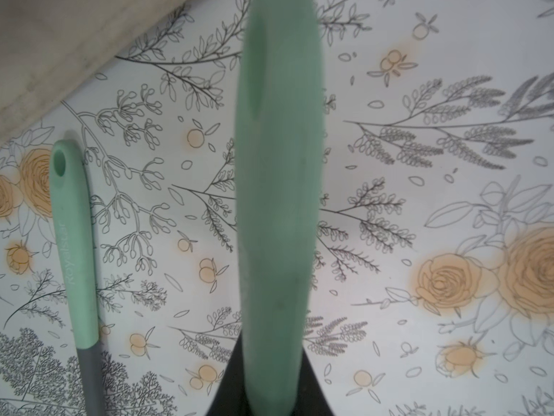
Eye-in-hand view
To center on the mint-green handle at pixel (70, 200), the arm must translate left.
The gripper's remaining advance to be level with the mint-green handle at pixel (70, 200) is 5 cm.
